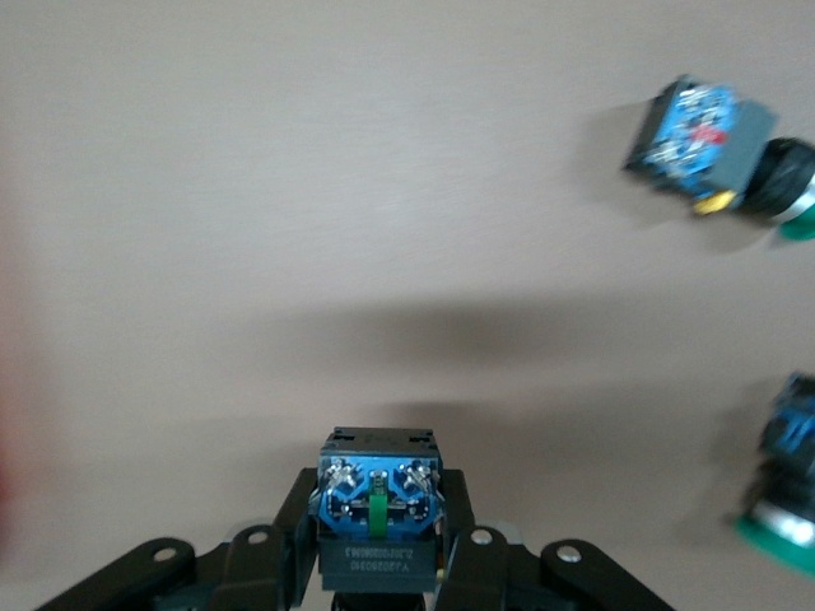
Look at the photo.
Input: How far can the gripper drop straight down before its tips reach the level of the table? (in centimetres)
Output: 6.2
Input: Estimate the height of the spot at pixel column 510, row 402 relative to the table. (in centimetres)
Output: 0.0
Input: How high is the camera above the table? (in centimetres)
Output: 21.7
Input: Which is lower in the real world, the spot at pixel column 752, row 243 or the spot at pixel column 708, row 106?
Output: spot at pixel column 752, row 243
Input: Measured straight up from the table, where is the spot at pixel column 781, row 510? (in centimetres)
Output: 2.2
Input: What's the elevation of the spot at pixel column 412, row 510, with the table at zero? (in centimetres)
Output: 8.7
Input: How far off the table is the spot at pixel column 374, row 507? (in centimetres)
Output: 8.9
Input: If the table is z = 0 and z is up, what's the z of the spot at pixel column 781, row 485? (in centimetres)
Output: 1.8
